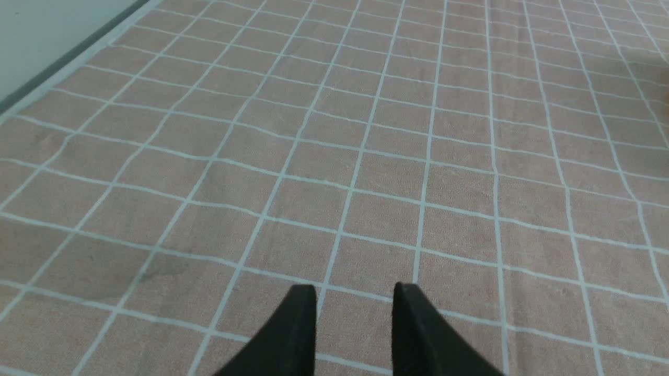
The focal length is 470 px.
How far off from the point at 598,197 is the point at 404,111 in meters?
0.153

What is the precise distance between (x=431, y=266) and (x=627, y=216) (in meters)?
0.152

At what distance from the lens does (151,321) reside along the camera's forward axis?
0.226m

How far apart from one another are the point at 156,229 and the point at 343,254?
0.349ft

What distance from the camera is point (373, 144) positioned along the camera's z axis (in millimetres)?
344

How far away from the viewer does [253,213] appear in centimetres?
28.3

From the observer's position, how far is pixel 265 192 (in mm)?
297

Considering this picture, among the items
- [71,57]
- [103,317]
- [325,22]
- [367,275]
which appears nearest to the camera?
[103,317]

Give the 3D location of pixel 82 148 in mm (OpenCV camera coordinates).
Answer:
(-166, -30, 309)

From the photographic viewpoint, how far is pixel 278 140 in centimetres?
33.6

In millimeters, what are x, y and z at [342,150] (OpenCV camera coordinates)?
(3, -31, 336)

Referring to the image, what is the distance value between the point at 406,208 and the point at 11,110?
0.283m

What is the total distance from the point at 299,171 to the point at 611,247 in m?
0.203

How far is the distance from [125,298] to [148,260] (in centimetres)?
2.4

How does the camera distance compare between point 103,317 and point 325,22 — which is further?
point 325,22

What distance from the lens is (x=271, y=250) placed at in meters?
0.264

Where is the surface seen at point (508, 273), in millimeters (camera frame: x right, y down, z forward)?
(98, 46, 271)

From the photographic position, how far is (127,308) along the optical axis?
0.752 ft

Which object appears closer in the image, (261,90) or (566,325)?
(566,325)

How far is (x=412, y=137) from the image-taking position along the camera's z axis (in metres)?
0.355

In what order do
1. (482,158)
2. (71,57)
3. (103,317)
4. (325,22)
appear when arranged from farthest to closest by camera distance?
(325,22) → (71,57) → (482,158) → (103,317)

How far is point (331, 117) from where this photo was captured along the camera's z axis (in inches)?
14.29

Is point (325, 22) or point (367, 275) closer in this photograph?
point (367, 275)
